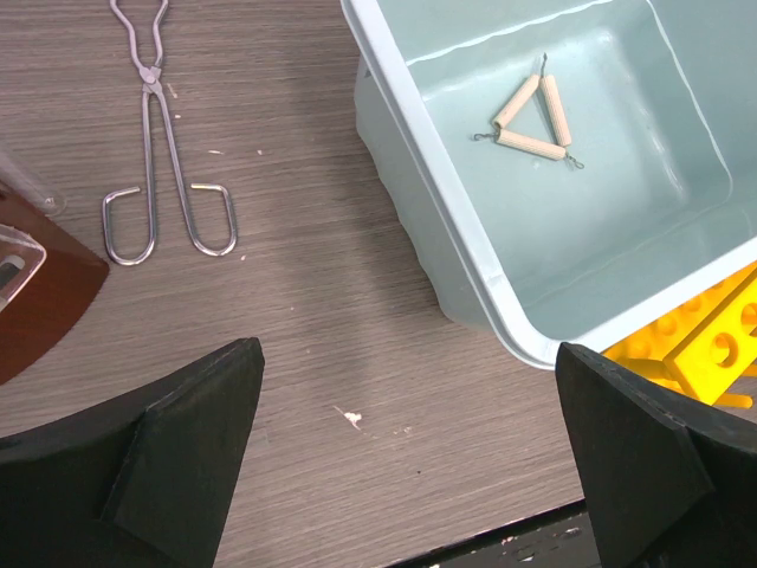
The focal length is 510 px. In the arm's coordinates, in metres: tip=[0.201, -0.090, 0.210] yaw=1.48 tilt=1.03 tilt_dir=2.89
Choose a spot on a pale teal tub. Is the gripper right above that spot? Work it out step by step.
Pale teal tub: pixel (735, 123)
Going straight down, the gripper lands at: (331, 352)
Offset right in the image: about 0.284 m
Offset up in the image: about 0.168 m
Image right, in the arm's axes = (cos(yaw), sin(yaw)) = (cos(1.48), sin(1.48)) = (0.091, 0.996)
Image up, in the arm's axes = (-sin(yaw), cos(yaw)) = (-0.996, 0.091)
Move = offset right * image right + offset up * image up = 0.284 * (0.091, 0.996) + 0.168 * (-0.996, 0.091) = (-0.141, 0.298) m
Goal = tip + move = (0.201, -0.090) + (-0.141, 0.298) = (0.060, 0.208) m
Length of the move = sqrt((-0.141)^2 + 0.298^2) = 0.330 m
Lined up (within 0.02 m)? 0.330 >= 0.02, so no
